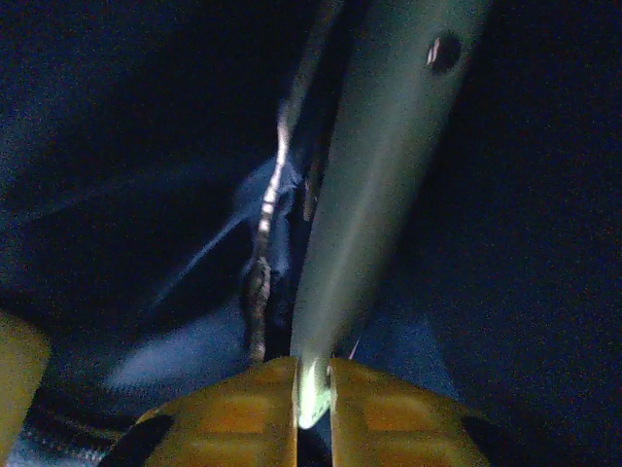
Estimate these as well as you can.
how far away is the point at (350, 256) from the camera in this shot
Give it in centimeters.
About 8.4 centimeters from the camera.
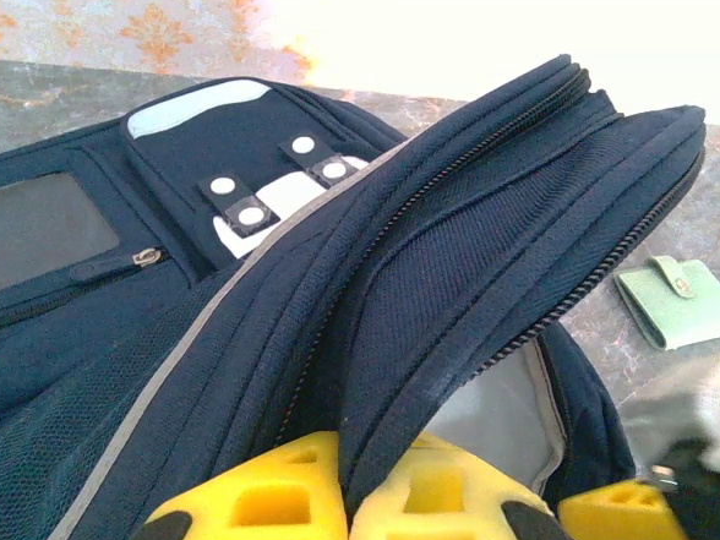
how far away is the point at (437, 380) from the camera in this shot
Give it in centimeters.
About 6.8 centimeters from the camera.
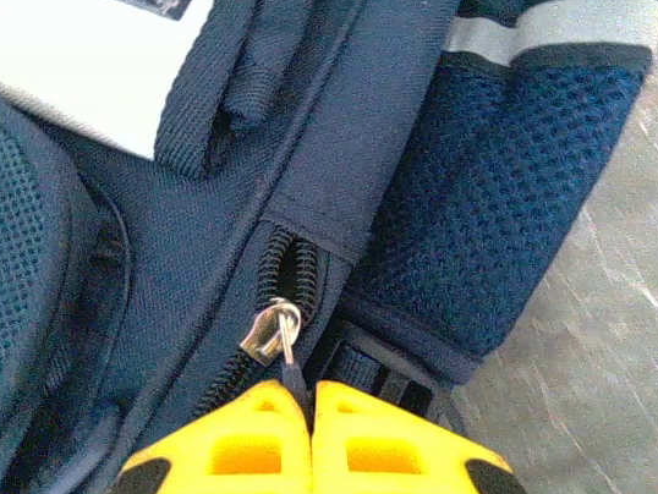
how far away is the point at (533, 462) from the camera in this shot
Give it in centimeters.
About 12.9 centimeters from the camera.
